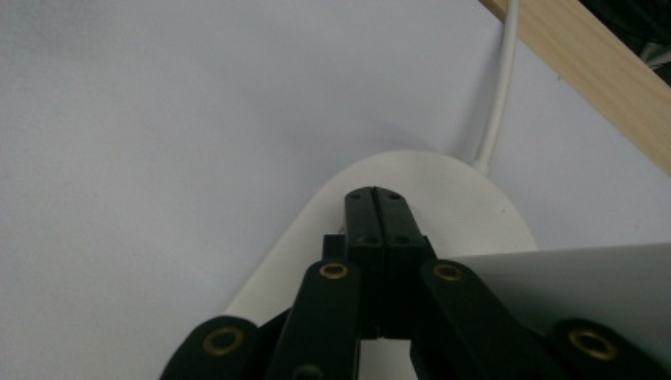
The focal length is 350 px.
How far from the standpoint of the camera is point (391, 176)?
0.13 metres

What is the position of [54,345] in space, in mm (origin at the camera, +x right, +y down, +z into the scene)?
(-92, 51, 112)

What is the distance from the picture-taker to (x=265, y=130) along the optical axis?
0.15 metres

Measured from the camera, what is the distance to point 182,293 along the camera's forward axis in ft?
0.41

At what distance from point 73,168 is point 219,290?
0.07 m

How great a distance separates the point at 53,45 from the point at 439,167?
0.16 metres

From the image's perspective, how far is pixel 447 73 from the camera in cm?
17.9

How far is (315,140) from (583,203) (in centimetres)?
14.9

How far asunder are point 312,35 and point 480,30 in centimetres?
9.9

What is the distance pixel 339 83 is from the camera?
0.527 ft

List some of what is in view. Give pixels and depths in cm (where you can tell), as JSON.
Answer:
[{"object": "wooden strip", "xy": [584, 54], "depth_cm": 22.2}, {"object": "white cable", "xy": [499, 102]}]

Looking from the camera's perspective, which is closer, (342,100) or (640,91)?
(342,100)

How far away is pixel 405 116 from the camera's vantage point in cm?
16.6

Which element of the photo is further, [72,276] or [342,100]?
[342,100]

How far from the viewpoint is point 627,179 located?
19.6 centimetres

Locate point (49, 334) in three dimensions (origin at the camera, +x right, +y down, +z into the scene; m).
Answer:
(-0.093, 0.048, 0.112)

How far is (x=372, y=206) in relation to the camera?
95 mm

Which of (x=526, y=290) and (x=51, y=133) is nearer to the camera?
(x=526, y=290)
